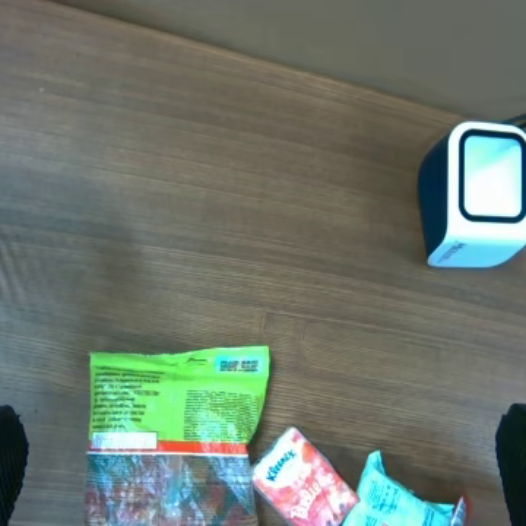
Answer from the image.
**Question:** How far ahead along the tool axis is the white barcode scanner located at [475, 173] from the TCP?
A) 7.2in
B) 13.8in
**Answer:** B) 13.8in

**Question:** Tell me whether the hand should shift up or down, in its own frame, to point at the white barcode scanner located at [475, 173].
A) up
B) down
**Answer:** B) down

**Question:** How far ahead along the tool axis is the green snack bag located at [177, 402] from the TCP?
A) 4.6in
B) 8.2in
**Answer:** B) 8.2in

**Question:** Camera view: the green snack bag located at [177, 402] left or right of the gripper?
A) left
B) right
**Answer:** A) left

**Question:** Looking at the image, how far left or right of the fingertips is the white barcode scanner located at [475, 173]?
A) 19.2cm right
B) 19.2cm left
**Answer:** A) 19.2cm right

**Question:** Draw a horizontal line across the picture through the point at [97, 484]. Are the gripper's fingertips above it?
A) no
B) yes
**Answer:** B) yes

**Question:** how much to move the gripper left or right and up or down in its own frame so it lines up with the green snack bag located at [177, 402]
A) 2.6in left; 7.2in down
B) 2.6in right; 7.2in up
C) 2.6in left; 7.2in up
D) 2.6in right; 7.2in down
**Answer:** A) 2.6in left; 7.2in down

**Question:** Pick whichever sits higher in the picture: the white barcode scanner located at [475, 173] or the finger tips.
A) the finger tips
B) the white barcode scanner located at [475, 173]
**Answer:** B) the white barcode scanner located at [475, 173]

